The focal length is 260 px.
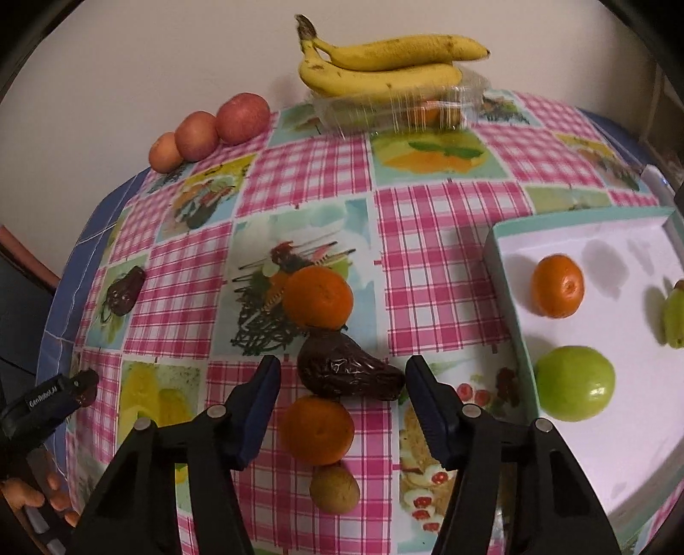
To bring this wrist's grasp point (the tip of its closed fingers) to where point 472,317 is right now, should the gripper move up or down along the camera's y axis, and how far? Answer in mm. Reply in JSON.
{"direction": "up", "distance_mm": 22}

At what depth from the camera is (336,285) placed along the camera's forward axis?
136 mm

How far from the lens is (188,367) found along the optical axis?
16.8cm

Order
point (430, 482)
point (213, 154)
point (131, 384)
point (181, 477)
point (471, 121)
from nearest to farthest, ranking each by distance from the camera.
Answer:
point (430, 482), point (181, 477), point (131, 384), point (471, 121), point (213, 154)

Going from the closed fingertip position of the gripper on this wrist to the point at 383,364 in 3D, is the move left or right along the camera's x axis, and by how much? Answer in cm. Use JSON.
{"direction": "right", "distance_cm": 2.0}

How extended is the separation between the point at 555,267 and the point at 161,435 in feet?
0.632

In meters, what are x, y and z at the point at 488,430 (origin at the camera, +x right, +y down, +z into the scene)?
(0.045, 0.042, 0.063)

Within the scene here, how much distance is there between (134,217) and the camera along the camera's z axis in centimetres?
29.6

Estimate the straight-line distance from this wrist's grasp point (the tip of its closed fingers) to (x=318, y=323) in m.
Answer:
0.025

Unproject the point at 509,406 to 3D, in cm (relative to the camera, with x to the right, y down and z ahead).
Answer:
(9.4, 6.3, 11.3)

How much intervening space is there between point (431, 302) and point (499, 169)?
144 millimetres

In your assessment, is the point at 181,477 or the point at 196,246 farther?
the point at 196,246

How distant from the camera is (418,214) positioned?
0.582ft

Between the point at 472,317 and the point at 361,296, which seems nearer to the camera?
the point at 472,317

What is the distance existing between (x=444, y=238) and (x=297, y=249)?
0.347 ft

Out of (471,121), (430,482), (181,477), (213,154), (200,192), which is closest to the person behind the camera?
(430,482)

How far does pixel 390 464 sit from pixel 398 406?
0.033 m

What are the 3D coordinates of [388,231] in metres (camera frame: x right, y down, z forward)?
(0.034, -0.043, 0.179)

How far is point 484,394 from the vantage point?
12.1 cm

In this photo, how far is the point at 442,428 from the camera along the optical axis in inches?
2.74

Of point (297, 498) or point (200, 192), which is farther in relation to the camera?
point (200, 192)

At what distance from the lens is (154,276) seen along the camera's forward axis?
0.734 ft

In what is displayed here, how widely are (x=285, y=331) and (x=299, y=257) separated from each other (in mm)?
55

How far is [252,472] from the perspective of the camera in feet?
0.415

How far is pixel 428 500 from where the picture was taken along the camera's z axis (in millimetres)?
101

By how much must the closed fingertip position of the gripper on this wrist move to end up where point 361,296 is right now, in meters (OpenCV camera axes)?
(0.012, -0.034, 0.035)

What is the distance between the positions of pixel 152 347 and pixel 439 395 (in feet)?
0.739
